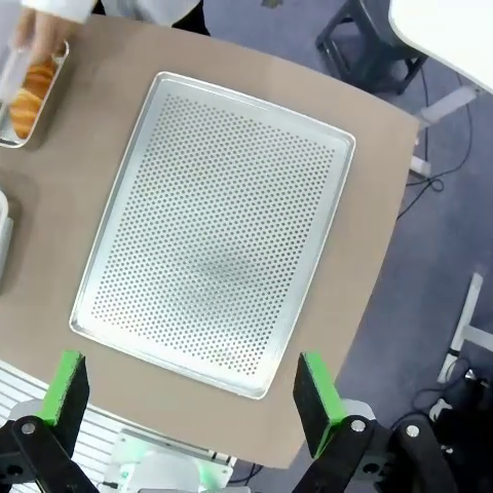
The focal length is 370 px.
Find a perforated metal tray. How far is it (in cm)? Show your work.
Position in the image: (222, 205)
Edge pixels: (164, 366), (260, 99)
Size in pixels = √((260 − 164)² + (366 − 99)²) = 284 px
Actual size ≈ 41.2 cm
Depth = focal length × actual size ÷ size in pixels = 370 × 41.2 ÷ 284 = 53.7 cm
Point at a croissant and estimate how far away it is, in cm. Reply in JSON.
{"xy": [25, 107], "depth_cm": 49.1}
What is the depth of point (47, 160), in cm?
53.5
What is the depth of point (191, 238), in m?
0.520
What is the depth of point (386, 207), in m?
0.496
